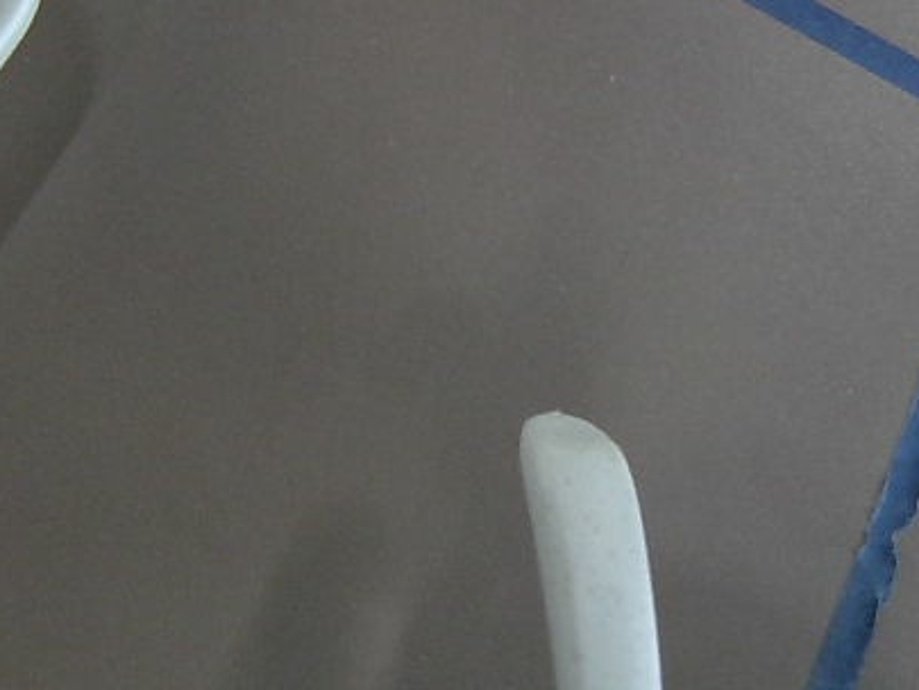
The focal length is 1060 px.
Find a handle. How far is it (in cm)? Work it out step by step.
Location: (591, 577)
Opposite edges: (541, 587), (651, 570)
Size in the image = √((651 − 541)² + (587 − 570)²) = 111 px
Physical size ≈ 1.6 cm
Depth = focal length × physical size ÷ size in the image = 1060 × 1.6 ÷ 111 = 15.3 cm
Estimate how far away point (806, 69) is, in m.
0.26
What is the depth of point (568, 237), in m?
0.23
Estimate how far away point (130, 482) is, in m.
0.20
